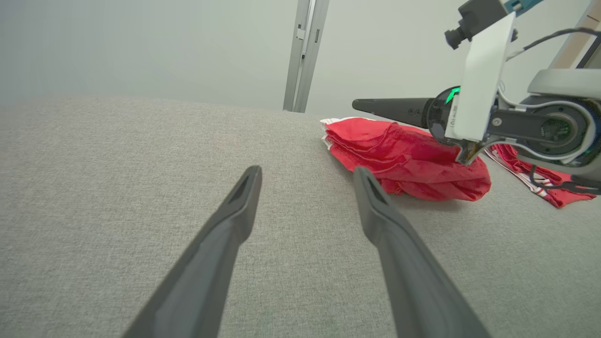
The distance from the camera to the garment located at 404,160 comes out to 26.4 centimetres.
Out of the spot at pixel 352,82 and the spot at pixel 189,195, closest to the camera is the spot at pixel 189,195.
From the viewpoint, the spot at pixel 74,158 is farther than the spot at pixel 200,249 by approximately 18.1 centimetres.
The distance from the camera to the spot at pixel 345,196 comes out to 27.0 centimetres.
